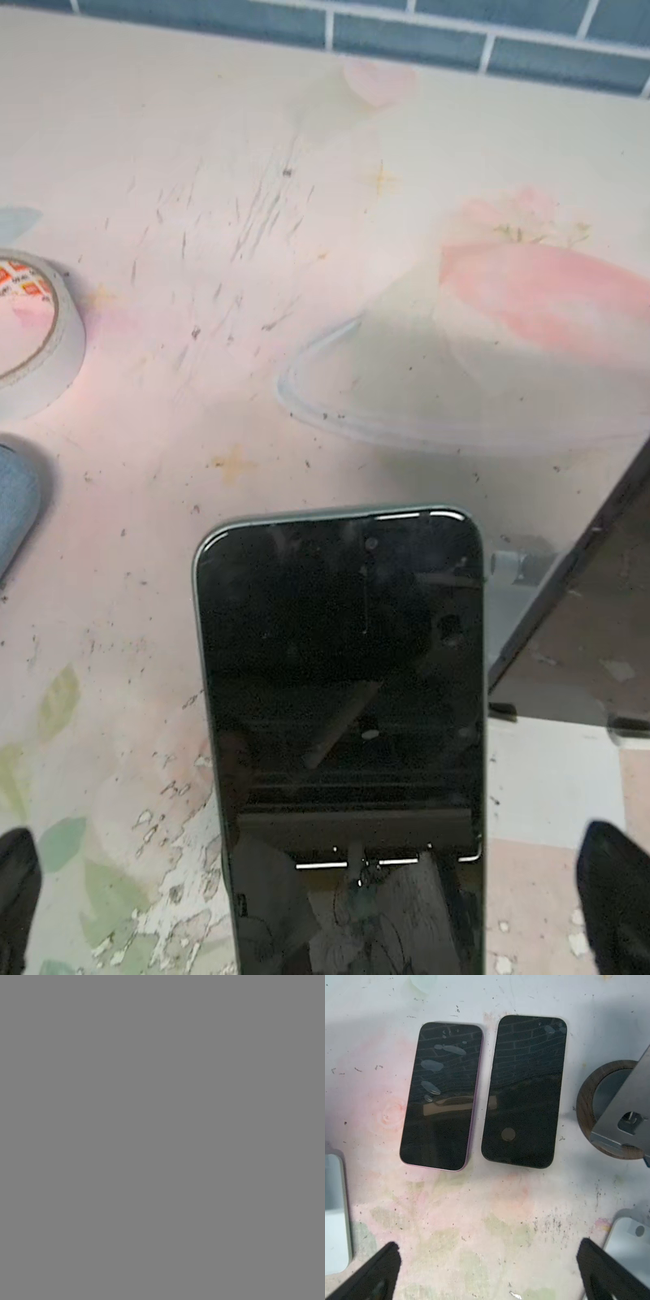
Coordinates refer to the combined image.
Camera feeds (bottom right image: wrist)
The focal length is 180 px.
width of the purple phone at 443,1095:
0.070 m
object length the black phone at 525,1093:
0.148 m
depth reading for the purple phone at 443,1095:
0.192 m
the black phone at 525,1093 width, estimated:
0.071 m
